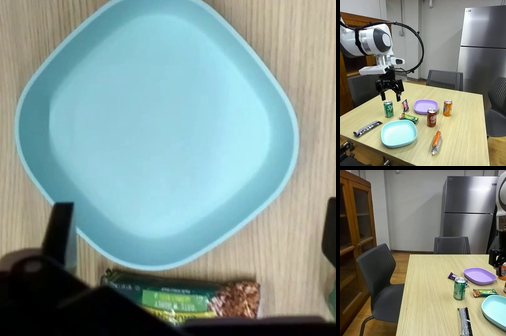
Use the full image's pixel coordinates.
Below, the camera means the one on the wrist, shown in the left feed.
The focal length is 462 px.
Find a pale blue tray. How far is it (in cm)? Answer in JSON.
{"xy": [160, 126], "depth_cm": 36.4}
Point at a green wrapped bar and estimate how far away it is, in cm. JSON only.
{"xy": [176, 297], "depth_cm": 37.3}
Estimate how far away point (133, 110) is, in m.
0.364
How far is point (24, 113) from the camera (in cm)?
35.2
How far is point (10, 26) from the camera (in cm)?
36.5
